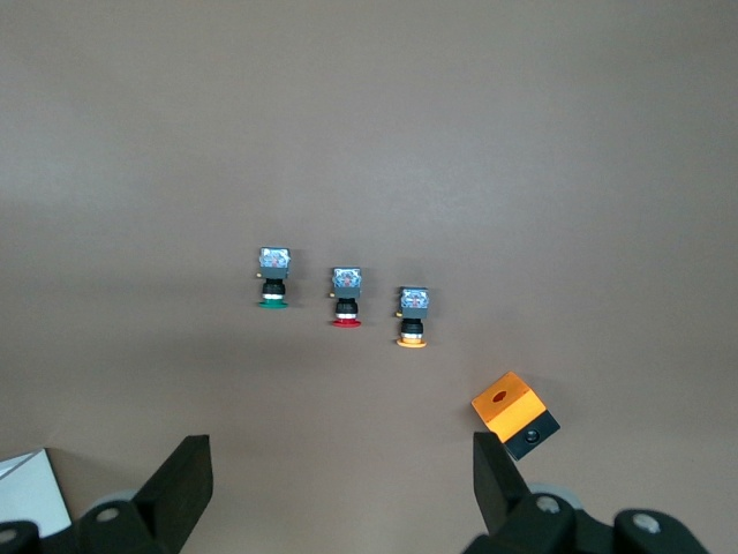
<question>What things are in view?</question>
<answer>Three small connector-like parts with green, red and yellow ends, an orange and black block, part of a white object, and two dark gripper fingers.</answer>
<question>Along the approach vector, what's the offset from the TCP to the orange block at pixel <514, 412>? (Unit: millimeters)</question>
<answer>Approx. 363 millimetres.</answer>
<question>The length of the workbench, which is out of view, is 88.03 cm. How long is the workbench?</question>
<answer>The workbench is 88.03 cm long.</answer>
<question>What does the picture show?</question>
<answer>A plain grey-brown surface with three small connector-like parts in a diagonal row, an orange and black block, part of a white object at the left edge, and dark gripper fingers at the bottom.</answer>
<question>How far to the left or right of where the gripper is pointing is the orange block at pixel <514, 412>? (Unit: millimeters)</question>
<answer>It's 189 millimetres right.</answer>
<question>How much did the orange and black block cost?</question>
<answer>I can't tell its price from the photo.</answer>
